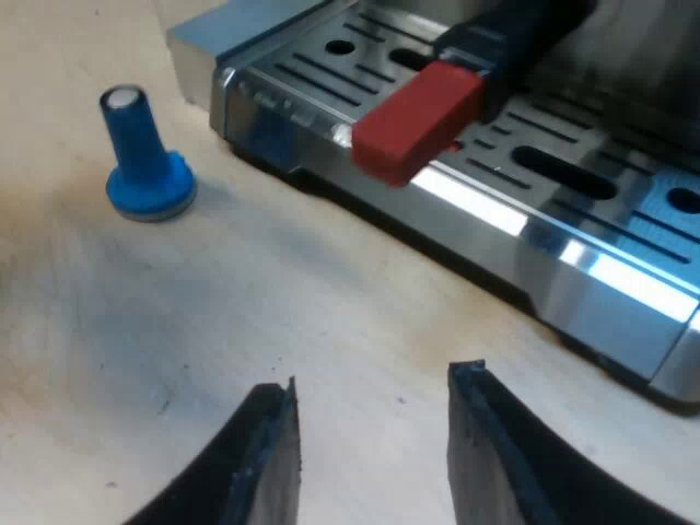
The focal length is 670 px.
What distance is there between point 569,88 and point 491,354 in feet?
0.546

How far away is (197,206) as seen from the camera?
407 millimetres

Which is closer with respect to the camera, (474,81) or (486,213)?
(474,81)

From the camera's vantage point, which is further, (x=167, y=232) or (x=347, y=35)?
(x=347, y=35)

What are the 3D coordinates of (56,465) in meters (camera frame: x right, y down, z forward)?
(-0.132, 0.083, 0.294)

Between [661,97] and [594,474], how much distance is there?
333mm

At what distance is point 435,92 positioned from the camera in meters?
0.213

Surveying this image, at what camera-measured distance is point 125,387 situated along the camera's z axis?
321 millimetres

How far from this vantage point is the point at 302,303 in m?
0.355

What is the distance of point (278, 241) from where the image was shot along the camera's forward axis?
1.267 feet

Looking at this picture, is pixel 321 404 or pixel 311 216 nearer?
pixel 321 404

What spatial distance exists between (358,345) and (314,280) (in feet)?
0.164

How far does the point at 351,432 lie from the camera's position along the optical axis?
30.3cm

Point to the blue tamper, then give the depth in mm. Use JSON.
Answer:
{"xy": [148, 164], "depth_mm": 383}

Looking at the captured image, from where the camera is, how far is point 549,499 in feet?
0.261

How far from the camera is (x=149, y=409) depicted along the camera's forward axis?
1.026 ft

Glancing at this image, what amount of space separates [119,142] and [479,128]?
0.197m

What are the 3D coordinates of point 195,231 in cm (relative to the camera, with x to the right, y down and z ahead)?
(-9.6, -2.5, 39.3)
